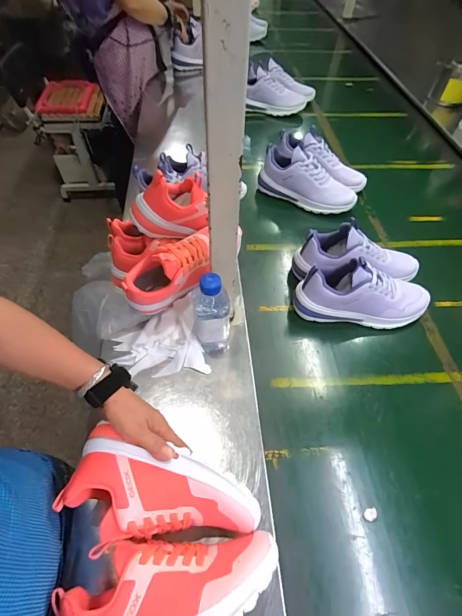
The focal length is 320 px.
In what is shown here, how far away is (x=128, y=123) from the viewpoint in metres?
1.221

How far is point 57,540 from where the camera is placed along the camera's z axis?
0.389 metres

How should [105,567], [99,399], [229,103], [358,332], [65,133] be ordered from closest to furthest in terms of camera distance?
[229,103]
[99,399]
[105,567]
[358,332]
[65,133]

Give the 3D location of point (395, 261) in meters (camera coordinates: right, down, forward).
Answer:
(0.346, -0.098, 0.681)

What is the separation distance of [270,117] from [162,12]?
0.480 metres

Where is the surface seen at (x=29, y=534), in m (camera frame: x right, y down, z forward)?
(-0.222, 0.248, 0.355)

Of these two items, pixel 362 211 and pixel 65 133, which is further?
pixel 65 133

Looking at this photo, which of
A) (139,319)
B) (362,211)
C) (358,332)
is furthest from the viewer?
(362,211)

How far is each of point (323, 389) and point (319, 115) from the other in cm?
102.1

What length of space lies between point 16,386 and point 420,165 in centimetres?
160.3

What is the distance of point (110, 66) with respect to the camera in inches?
42.55

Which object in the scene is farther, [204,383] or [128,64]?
[128,64]

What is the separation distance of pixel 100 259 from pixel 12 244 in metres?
1.297

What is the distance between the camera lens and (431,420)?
542mm

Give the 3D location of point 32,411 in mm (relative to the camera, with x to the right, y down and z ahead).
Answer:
(-732, 379, 1189)

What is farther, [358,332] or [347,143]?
[347,143]

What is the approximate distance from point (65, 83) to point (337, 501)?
2033 millimetres

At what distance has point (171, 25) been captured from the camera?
1.104 metres

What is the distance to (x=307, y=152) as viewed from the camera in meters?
0.821

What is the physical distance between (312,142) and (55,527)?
927 mm

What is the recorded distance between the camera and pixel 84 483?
366mm

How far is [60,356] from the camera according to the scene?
36.6 cm

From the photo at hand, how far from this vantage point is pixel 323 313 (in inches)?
24.82
